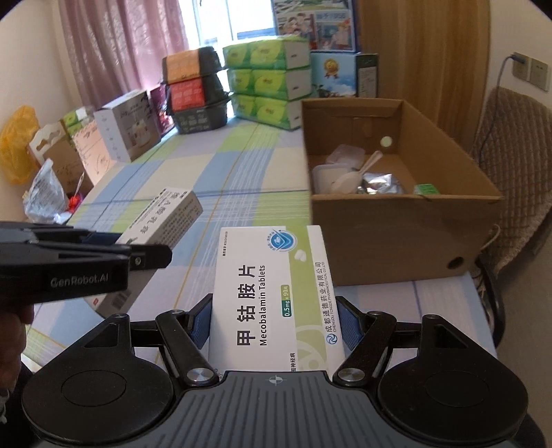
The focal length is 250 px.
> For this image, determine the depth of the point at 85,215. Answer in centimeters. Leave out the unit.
48.7
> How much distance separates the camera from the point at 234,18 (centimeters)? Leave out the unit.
122.3
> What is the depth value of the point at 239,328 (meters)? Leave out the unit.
0.116
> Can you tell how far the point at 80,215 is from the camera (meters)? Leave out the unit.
0.492
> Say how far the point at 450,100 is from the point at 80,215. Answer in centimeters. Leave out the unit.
115.7
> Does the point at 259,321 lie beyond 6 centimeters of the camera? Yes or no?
yes
